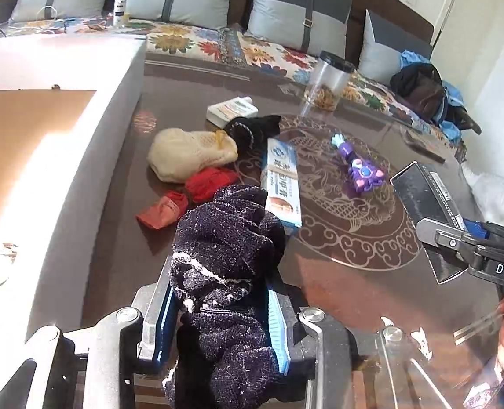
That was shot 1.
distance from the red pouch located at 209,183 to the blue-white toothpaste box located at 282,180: 89mm
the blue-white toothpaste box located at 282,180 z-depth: 321mm
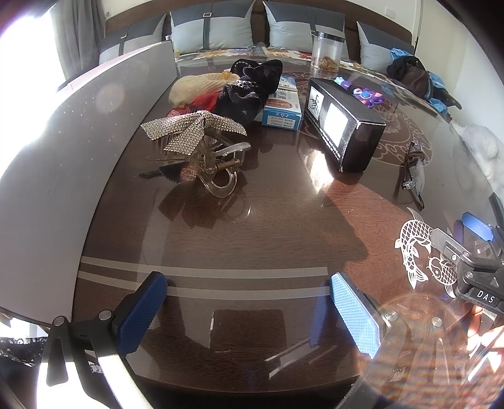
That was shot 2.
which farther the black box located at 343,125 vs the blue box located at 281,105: The blue box
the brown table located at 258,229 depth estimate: 134mm
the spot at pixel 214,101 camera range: 201mm
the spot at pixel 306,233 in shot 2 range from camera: 132mm
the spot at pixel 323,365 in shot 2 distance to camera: 85mm
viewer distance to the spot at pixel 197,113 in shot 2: 122mm
